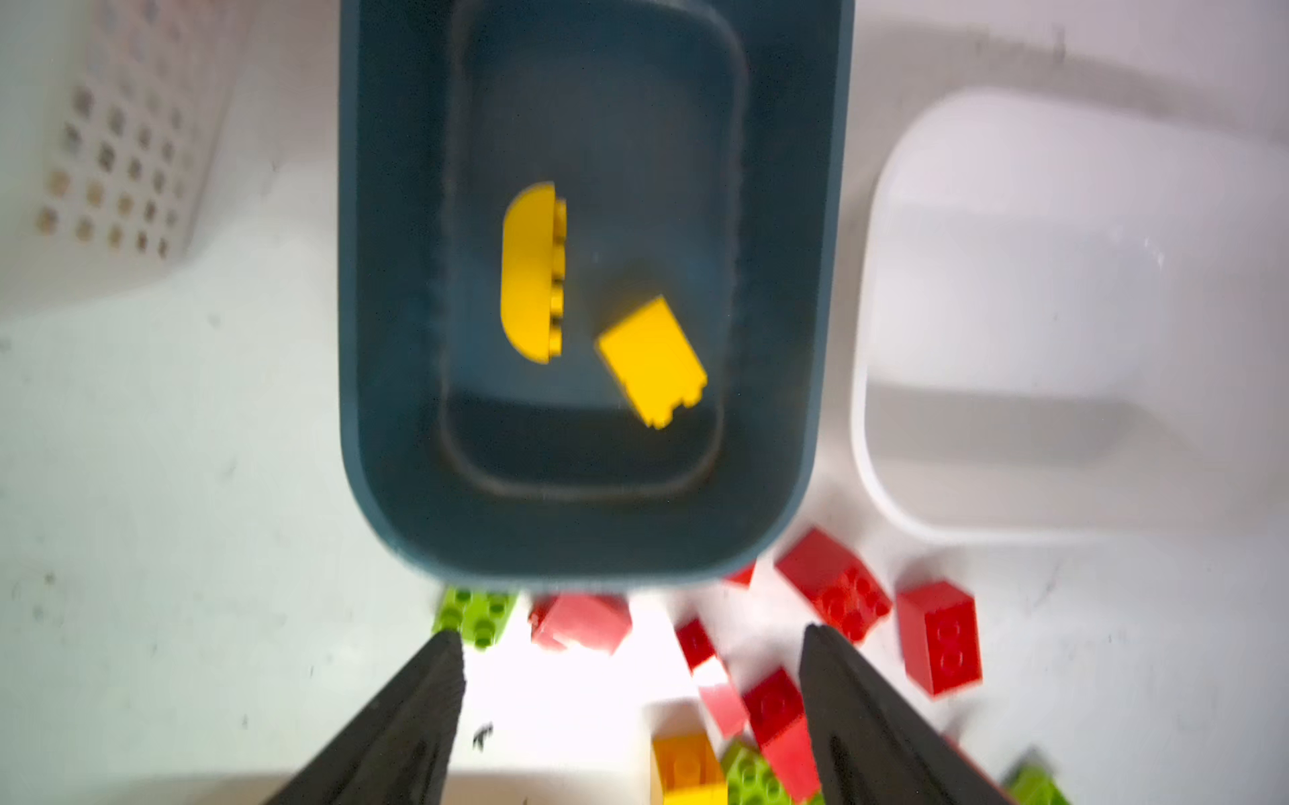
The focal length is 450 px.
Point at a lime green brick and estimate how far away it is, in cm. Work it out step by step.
Position in the image: (472, 613)
Edge pixels: (442, 603), (505, 624)
Span in the image = sqrt((505 - 442)^2 + (624 - 603)^2) = 66 px
True span: about 3.1 cm
Depth = focal length * true span / span in the image = 450 * 3.1 / 66 = 21.1 cm
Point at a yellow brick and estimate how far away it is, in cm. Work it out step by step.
Position in the image: (687, 773)
Edge pixels: (652, 769), (721, 769)
Span in the image = 721 - 652 = 69 px
True span: about 3.5 cm
Depth = focal length * true span / span in the image = 450 * 3.5 / 69 = 22.8 cm
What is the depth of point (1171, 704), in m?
0.297
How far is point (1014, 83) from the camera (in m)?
0.239
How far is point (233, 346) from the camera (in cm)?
19.3
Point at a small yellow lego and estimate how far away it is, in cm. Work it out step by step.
Position in the image: (646, 350)
Edge pixels: (626, 318), (681, 403)
Span in the image = sqrt((681 - 626)^2 + (403 - 318)^2) = 101 px
True span: about 4.0 cm
Depth = focal length * true span / span in the image = 450 * 4.0 / 101 = 17.8 cm
